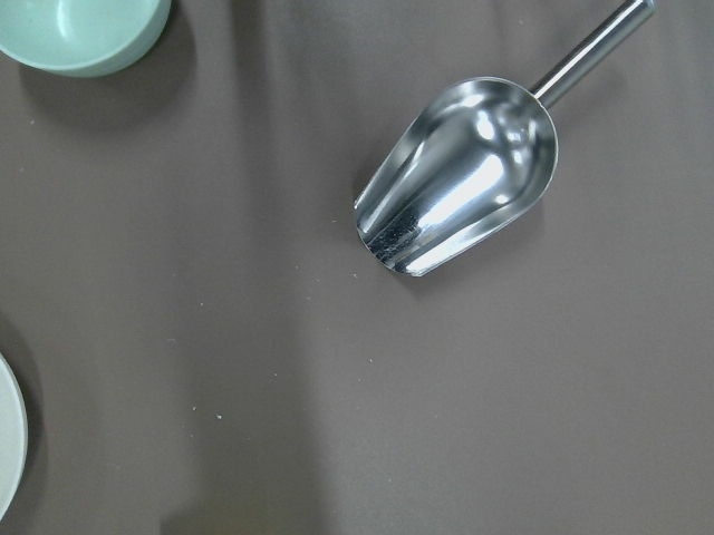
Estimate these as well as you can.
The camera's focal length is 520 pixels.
Question: Please tell me the depth of the pale green bowl at x=77, y=28 as seen from the camera. Tell me briefly.
Answer: About 38.2 centimeters.

Question: Can you tell how far the spot at pixel x=460, y=197 is from the camera? Tell me briefly.
Answer: The camera is 35.6 centimeters from the spot at pixel x=460, y=197.

Question: Checking: how far is the shiny metal scoop at x=460, y=172 from my camera right now? Tell me briefly.
Answer: Roughly 35.5 centimeters from the viewpoint.

